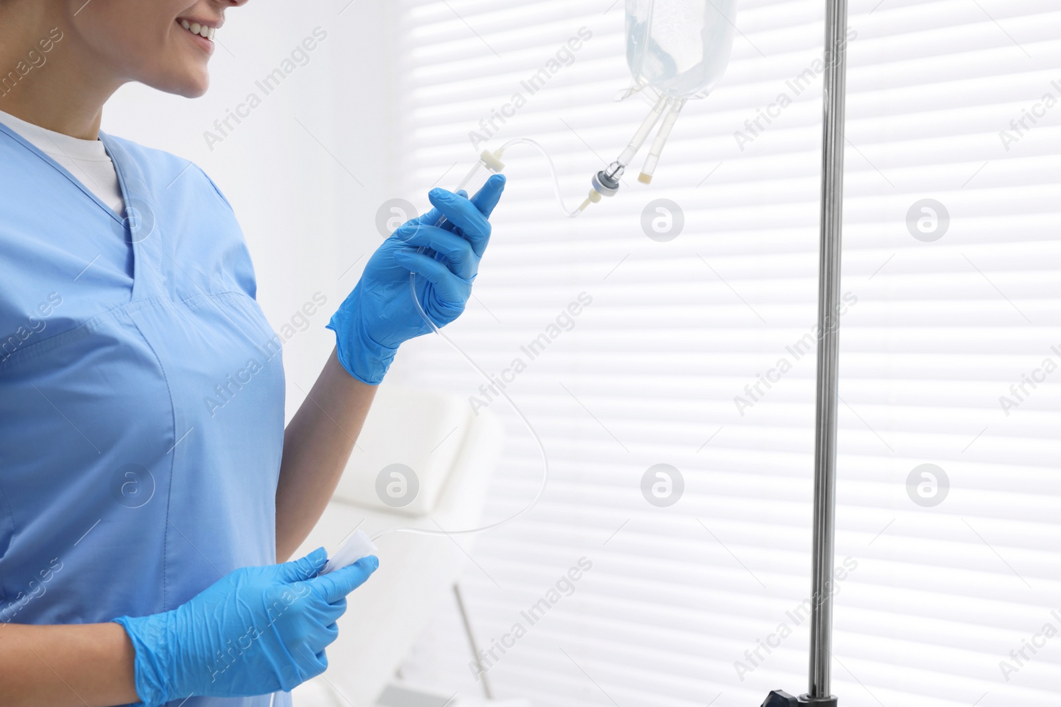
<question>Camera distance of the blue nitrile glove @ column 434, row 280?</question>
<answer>Around 82.8 centimeters</answer>
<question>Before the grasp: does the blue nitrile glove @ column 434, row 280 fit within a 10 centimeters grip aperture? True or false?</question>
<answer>True</answer>
